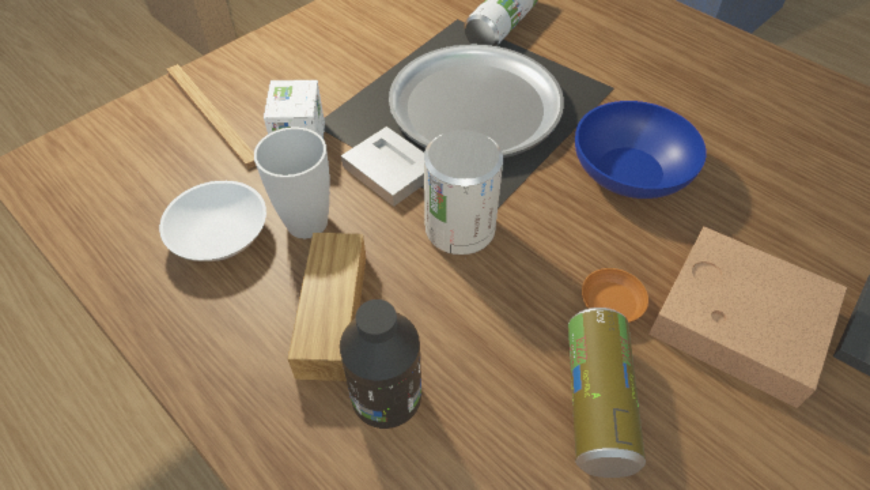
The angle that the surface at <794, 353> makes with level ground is 0°.
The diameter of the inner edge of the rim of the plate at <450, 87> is 20.5 cm.
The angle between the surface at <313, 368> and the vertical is 0°.
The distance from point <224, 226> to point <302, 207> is 11.1 cm.
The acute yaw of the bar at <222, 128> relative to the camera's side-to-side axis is 52°.
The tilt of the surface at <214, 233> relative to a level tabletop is 0°.
